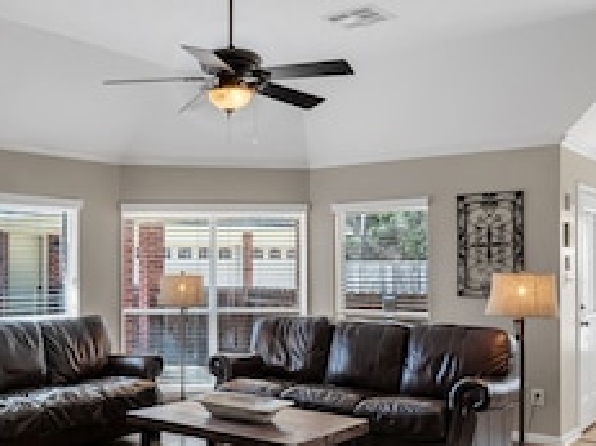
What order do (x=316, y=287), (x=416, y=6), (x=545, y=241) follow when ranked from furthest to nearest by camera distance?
(x=316, y=287)
(x=545, y=241)
(x=416, y=6)

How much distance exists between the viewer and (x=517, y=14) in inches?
217

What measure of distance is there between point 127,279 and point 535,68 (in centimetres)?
386

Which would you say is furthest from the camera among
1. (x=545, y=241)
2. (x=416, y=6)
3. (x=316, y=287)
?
(x=316, y=287)

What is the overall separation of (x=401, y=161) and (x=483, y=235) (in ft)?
3.36

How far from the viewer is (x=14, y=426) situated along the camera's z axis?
4.87 m

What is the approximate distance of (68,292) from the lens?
6.81 m

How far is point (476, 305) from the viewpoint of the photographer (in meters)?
6.97

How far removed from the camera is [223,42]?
5809mm

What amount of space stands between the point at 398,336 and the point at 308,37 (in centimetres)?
238

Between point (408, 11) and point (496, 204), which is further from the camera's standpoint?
point (496, 204)

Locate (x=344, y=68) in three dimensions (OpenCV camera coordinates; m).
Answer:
(0.21, -0.77, 4.11)

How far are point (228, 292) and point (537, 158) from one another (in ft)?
9.76

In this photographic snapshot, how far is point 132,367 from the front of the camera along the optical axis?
633cm

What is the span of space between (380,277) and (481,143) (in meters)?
1.51

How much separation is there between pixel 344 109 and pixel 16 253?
10.3 ft

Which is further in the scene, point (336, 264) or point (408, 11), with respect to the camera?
point (336, 264)

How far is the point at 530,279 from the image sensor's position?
5.48 metres

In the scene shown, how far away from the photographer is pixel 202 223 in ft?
25.0

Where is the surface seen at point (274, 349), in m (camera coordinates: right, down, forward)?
(-0.22, 1.07, 6.66)

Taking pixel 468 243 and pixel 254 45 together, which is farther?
pixel 468 243

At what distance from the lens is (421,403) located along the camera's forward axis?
5.45m

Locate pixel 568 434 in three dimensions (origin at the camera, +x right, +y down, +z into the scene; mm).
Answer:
(2075, 1683, 6647)
